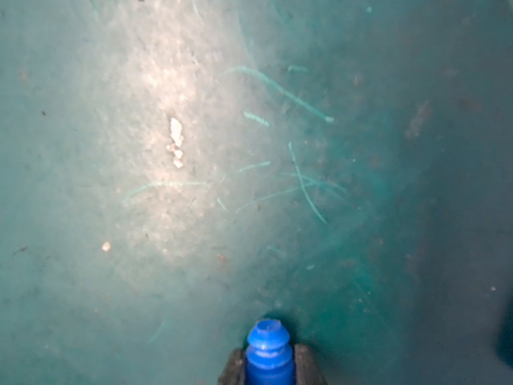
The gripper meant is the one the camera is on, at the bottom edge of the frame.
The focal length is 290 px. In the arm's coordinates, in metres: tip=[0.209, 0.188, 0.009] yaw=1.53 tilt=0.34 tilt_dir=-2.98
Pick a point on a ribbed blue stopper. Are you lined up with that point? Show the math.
Ribbed blue stopper: at (269, 379)
Spot straight below the gripper: (265, 368)
Error right in the image ≈ 0.002 m
Error up in the image ≈ 0.003 m
Image right, in the arm's axes = (cos(yaw), sin(yaw)) = (cos(1.53), sin(1.53)) = (0.041, 0.999)
Image up, in the arm's axes = (-sin(yaw), cos(yaw)) = (-0.999, 0.041)
Move = error right × image right + error up × image up = 0.002 × (0.041, 0.999) + 0.003 × (-0.999, 0.041) = (-0.003, 0.002) m
New position = tip + move = (0.209, 0.188) + (-0.003, 0.002) = (0.206, 0.190) m
Length of the move = √((-0.003)² + 0.002²) = 0.004 m
Lined up (within 0.02 m)? 0.004 < 0.02, so yes
